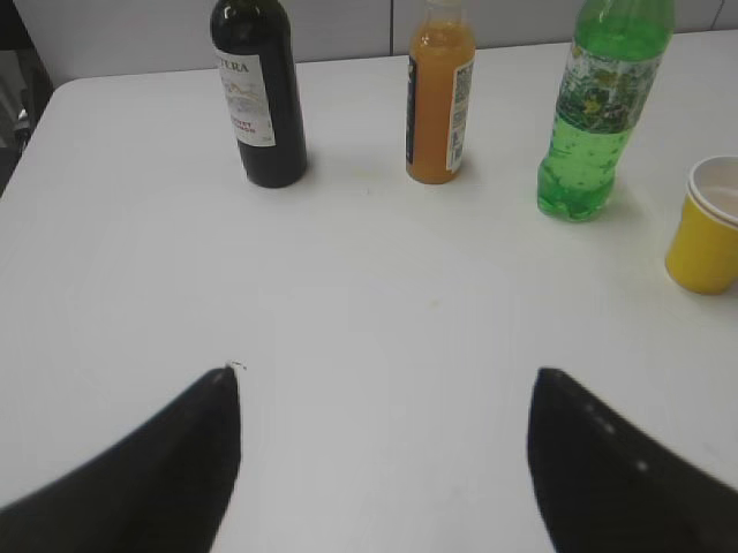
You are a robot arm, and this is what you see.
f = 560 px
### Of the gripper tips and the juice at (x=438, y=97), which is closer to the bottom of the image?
the gripper tips

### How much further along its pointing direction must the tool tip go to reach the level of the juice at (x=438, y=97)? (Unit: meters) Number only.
0.361

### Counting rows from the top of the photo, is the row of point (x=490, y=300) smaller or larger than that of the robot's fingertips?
smaller

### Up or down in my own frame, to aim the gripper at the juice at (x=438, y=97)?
up

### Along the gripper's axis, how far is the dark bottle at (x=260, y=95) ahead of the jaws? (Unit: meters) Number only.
0.357

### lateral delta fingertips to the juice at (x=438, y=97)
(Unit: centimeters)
4.7 right

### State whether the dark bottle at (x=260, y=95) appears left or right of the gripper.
left

